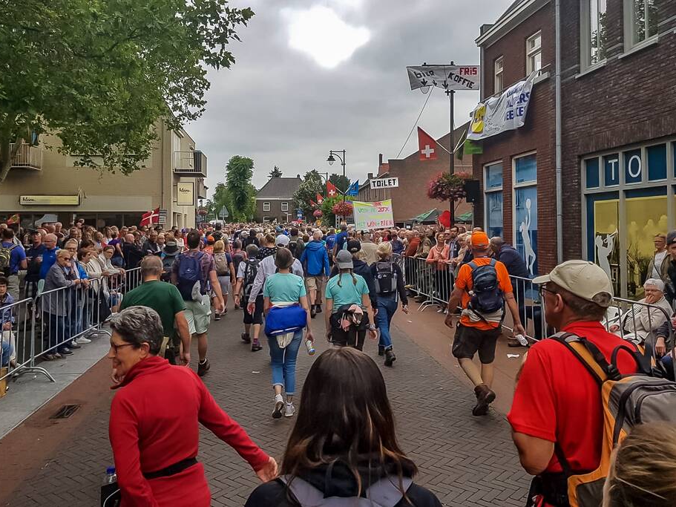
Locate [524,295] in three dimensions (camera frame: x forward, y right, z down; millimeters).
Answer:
(10307, 3059, 680)

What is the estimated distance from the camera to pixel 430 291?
15303 millimetres

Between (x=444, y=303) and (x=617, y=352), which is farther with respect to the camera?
(x=444, y=303)

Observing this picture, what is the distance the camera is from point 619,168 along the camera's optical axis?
464 inches

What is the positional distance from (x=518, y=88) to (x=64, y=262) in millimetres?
11694

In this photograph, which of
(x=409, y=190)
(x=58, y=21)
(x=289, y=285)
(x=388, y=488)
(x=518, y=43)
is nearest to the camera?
(x=388, y=488)

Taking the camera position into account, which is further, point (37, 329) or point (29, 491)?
point (37, 329)

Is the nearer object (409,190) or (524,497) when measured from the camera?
(524,497)

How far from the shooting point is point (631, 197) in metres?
11.5

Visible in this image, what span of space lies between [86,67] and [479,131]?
11.8m

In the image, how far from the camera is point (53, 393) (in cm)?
779

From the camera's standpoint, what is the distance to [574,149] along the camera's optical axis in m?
13.2

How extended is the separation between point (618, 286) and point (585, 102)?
3.82 metres

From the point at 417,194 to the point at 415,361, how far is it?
48.4 metres

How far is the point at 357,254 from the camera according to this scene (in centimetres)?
915

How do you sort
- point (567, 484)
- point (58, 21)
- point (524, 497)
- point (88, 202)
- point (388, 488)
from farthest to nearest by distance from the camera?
point (88, 202) → point (58, 21) → point (524, 497) → point (567, 484) → point (388, 488)

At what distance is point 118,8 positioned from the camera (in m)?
10.7

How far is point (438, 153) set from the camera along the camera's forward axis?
5762 centimetres

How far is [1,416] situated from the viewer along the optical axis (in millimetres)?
6838

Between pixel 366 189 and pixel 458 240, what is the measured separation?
60460 mm

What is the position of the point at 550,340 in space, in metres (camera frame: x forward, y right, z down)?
(2.67, 0.90, 0.37)

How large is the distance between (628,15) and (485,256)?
7263 mm

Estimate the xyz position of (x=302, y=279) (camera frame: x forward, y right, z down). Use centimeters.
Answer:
(683, -39, 28)
